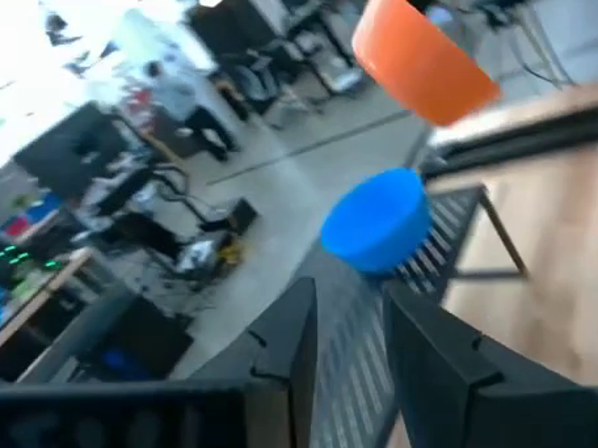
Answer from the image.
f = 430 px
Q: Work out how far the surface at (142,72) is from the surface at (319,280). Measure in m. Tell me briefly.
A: They're about 4.48 m apart.
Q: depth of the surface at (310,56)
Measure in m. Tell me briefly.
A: Depth: 4.30 m.
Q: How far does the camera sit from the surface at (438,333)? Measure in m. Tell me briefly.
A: 0.07 m.
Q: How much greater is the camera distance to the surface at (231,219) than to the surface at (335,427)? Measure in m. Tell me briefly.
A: About 3.43 m further away.
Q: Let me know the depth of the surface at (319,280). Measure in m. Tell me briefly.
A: 0.48 m.
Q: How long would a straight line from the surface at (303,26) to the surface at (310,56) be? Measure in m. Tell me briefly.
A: Looks like 0.29 m.
